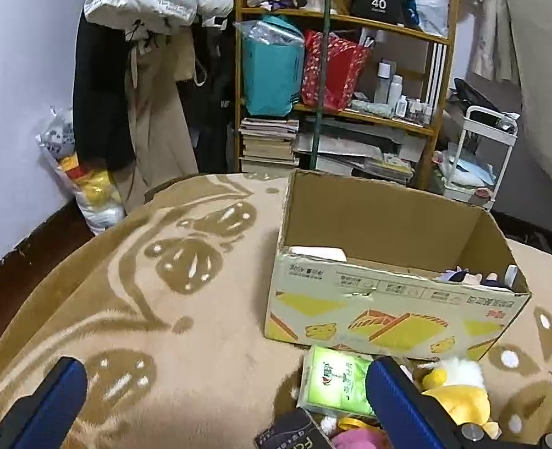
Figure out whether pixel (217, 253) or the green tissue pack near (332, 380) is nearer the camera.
green tissue pack near (332, 380)
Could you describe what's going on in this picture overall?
An open cardboard box sits on a tan and brown patterned blanket, with a green packet, a yellow plush and other small items in front of it. Behind it are a cluttered shelf unit, hanging clothes and a small white cart. Dark gripper fingers reach in from the bottom of the view.
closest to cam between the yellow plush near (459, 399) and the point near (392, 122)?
yellow plush
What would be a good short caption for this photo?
Open box and small items on a patterned blanket
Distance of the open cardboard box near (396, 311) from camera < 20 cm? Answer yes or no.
No.
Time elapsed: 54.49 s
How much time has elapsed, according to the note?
54.49 s
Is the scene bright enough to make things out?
Yes, it's brightly lit
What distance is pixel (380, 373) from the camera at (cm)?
9.9
